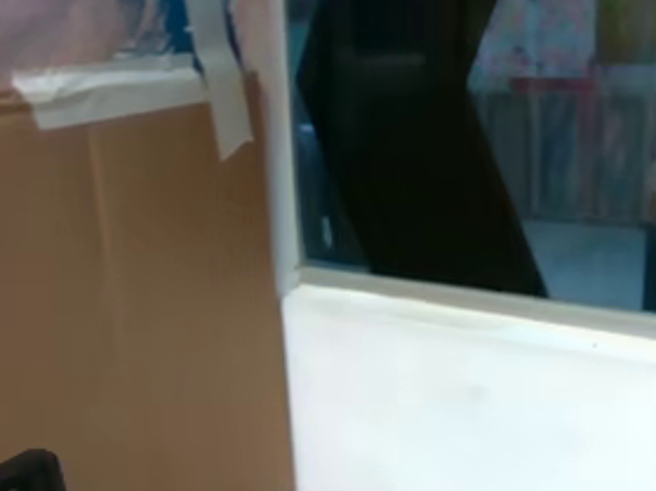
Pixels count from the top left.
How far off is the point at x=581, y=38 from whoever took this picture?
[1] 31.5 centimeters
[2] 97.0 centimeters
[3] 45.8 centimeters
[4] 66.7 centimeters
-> [4] 66.7 centimeters
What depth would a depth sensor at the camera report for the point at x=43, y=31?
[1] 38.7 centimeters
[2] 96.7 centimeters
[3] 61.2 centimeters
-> [3] 61.2 centimeters
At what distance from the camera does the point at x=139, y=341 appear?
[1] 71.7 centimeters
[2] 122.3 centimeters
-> [1] 71.7 centimeters
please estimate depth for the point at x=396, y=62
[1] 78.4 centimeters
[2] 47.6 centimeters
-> [1] 78.4 centimeters
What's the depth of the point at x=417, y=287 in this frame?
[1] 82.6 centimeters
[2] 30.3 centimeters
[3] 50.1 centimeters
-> [1] 82.6 centimeters
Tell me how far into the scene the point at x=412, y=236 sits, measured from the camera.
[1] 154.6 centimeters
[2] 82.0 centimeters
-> [2] 82.0 centimeters
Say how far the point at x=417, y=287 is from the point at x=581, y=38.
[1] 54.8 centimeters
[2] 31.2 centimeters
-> [2] 31.2 centimeters
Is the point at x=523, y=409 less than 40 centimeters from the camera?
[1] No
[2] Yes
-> [1] No
